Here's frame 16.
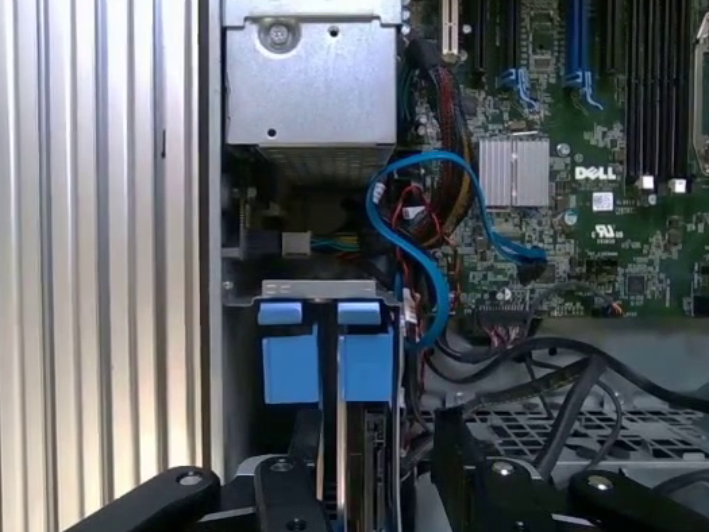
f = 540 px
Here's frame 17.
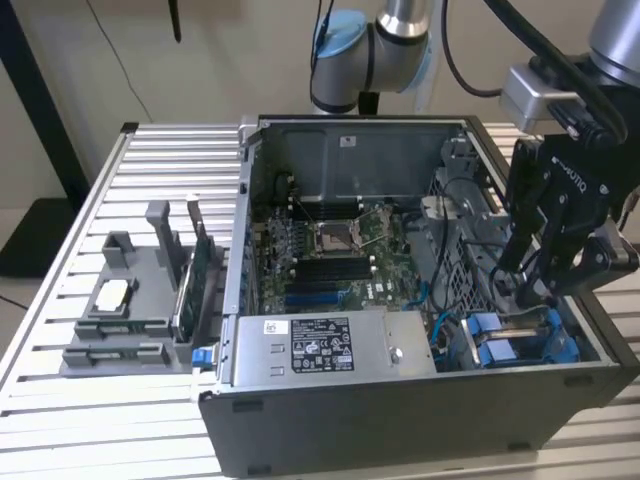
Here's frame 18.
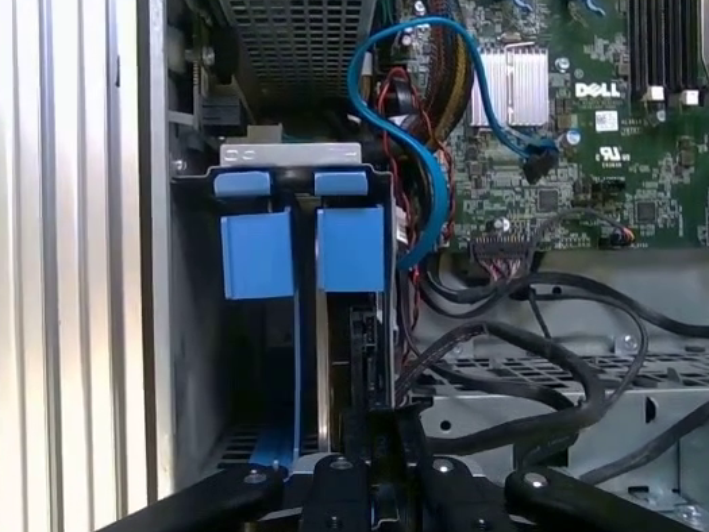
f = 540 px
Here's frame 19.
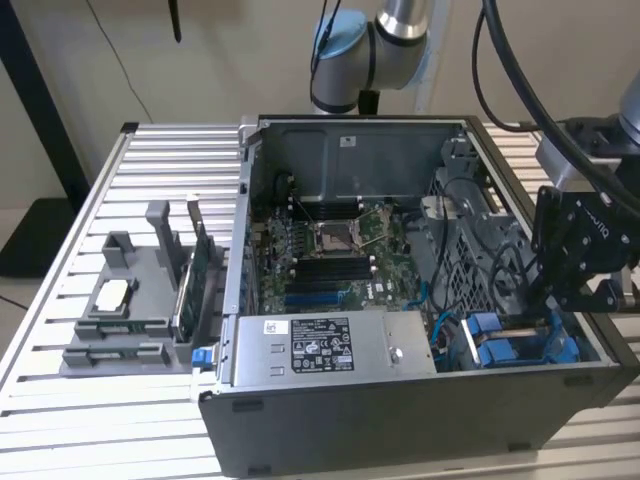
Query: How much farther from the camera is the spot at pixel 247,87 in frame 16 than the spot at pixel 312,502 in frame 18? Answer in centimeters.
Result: 9.8 cm
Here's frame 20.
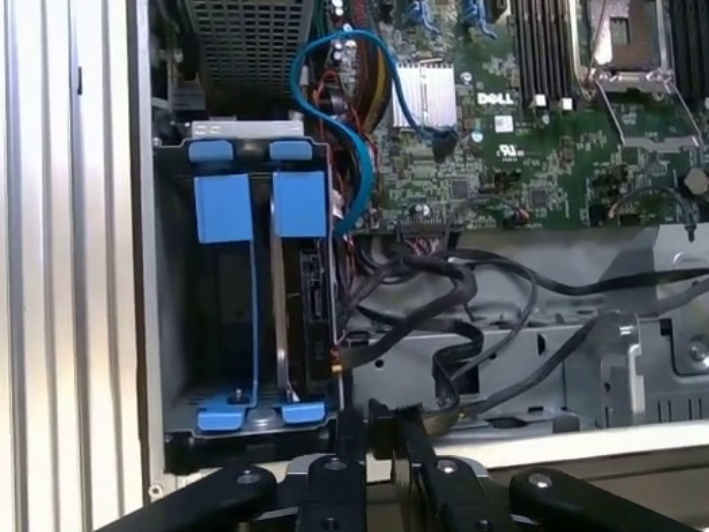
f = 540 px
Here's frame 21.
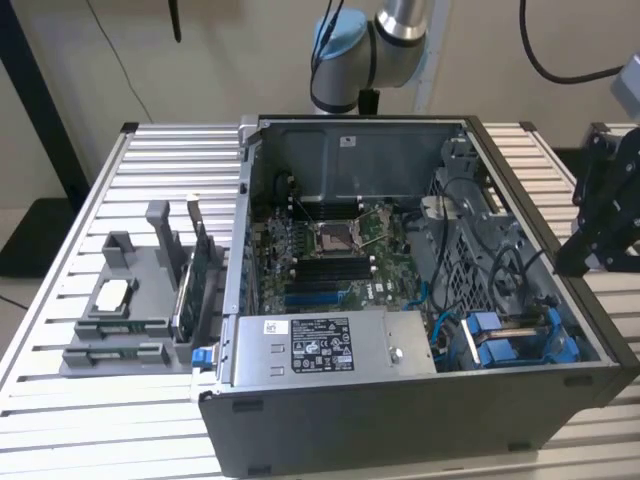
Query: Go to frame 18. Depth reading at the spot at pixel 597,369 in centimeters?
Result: Approximately 28.2 cm
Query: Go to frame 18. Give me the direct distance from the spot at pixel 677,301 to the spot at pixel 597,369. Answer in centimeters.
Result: Approximately 9.0 cm
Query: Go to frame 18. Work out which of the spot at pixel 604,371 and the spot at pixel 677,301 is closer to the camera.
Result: The spot at pixel 604,371
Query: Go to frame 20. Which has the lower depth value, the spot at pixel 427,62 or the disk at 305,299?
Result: The disk at 305,299
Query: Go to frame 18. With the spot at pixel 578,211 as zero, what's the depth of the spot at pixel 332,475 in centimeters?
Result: Approximately -20.0 cm
